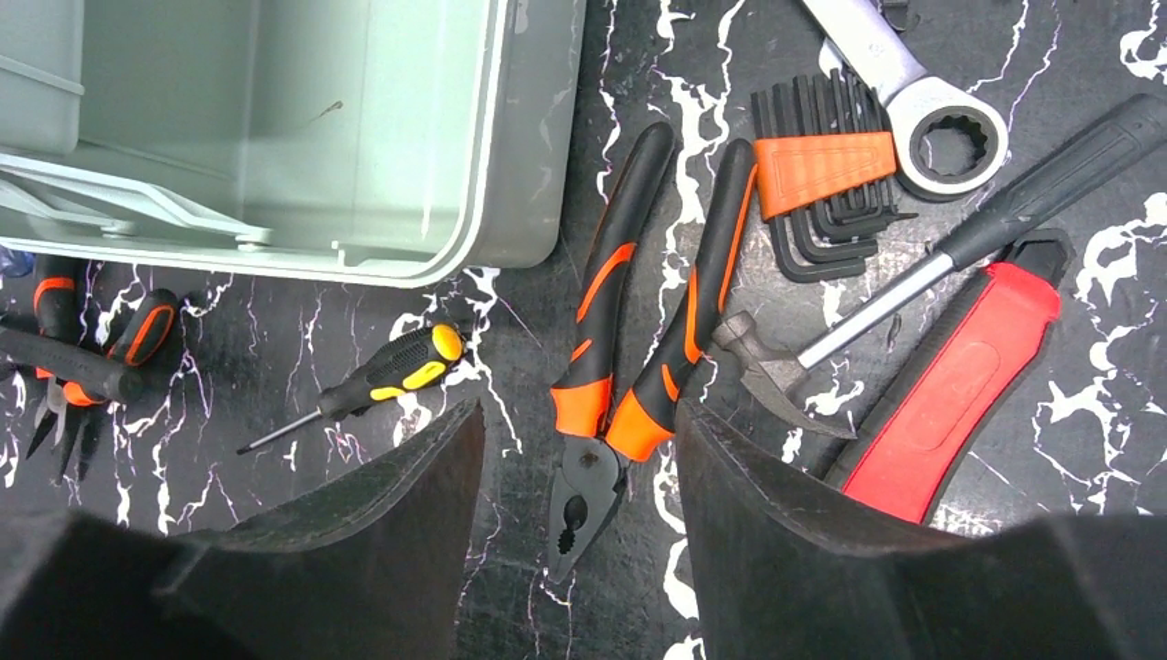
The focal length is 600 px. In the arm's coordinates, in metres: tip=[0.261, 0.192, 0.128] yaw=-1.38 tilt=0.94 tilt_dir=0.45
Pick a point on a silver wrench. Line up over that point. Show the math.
Silver wrench: pixel (925, 103)
Spot straight below the gripper: (656, 387)
Error right in the picture ≈ 0.100 m
Error up in the picture ≈ 0.104 m
Picture right, in the arm's axes = (cos(yaw), sin(yaw)) = (cos(-1.38), sin(-1.38)) = (0.190, -0.982)
Picture up, in the arm's axes = (-sin(yaw), cos(yaw)) = (0.982, 0.190)
Move = error right × picture right + error up × picture up = 0.100 × (0.190, -0.982) + 0.104 × (0.982, 0.190) = (0.121, -0.078) m
New position = tip + move = (0.261, 0.192) + (0.121, -0.078) = (0.382, 0.114) m
Length of the move = √(0.121² + (-0.078)²) = 0.144 m
Lined up before the move (within 0.02 m)? 0.144 ≥ 0.02, so no
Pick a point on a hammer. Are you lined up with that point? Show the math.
Hammer: pixel (1125, 136)
Spot straight below the gripper: (656, 387)
Error right in the picture ≈ 0.158 m
Error up in the picture ≈ 0.085 m
Picture right, in the arm's axes = (cos(yaw), sin(yaw)) = (cos(-1.38), sin(-1.38)) = (0.190, -0.982)
Picture up, in the arm's axes = (-sin(yaw), cos(yaw)) = (0.982, 0.190)
Move = error right × picture right + error up × picture up = 0.158 × (0.190, -0.982) + 0.085 × (0.982, 0.190) = (0.113, -0.139) m
New position = tip + move = (0.261, 0.192) + (0.113, -0.139) = (0.374, 0.053) m
Length of the move = √(0.113² + (-0.139)²) = 0.179 m
Lined up (within 0.02 m)? 0.179 ≥ 0.02, so no
